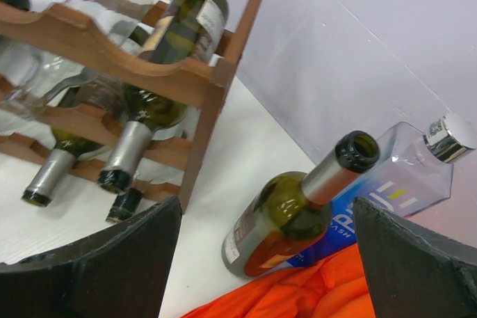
Prompt: If you ran np.flipud on the photo, which side would the wine rack at column 60, row 30 appear on, right or left?
Response: left

Prompt: Should a person facing the camera turn left to look at the wine rack at column 60, row 30?
Response: no

